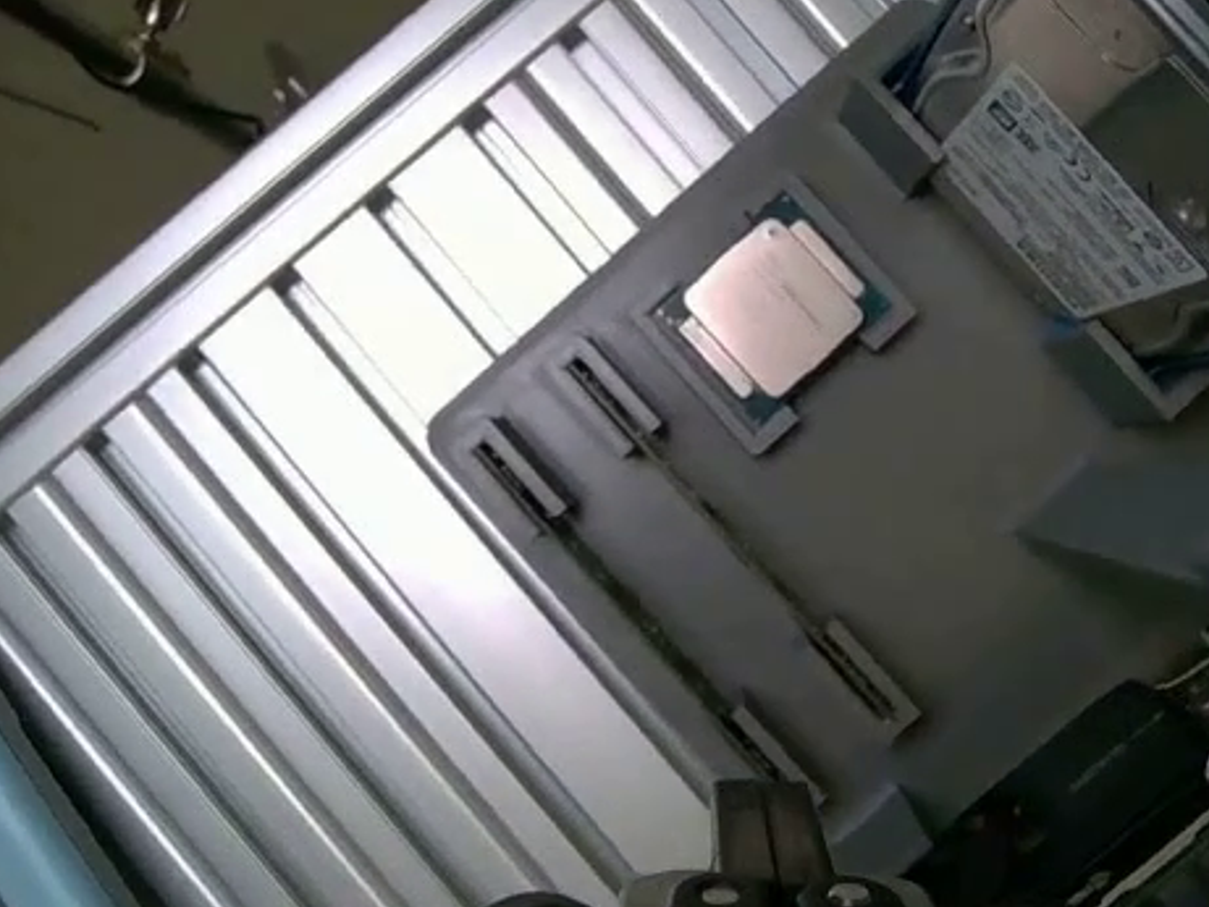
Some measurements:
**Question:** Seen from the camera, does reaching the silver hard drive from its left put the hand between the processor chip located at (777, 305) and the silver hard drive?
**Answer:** Yes

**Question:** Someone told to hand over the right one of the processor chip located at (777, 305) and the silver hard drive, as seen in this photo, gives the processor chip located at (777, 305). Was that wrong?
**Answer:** Yes

